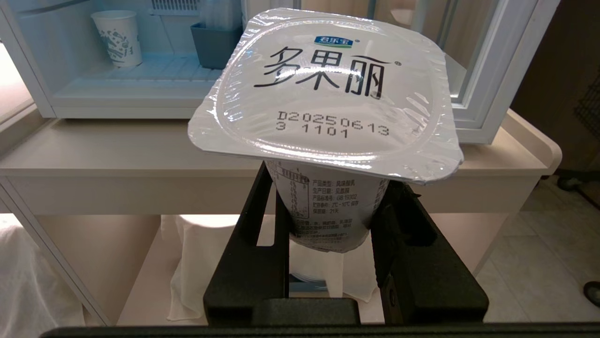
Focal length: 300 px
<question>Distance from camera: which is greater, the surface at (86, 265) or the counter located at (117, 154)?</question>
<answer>The surface at (86, 265).</answer>
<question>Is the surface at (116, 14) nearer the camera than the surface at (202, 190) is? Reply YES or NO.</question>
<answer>NO.</answer>
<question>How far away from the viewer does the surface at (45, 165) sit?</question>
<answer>~43.4 cm.</answer>
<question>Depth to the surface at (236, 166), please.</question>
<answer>~44.6 cm.</answer>
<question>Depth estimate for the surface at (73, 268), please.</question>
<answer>~61.0 cm.</answer>
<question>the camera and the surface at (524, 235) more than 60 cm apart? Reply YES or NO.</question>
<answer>YES.</answer>
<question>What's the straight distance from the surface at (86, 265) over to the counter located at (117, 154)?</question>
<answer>~34.1 cm.</answer>
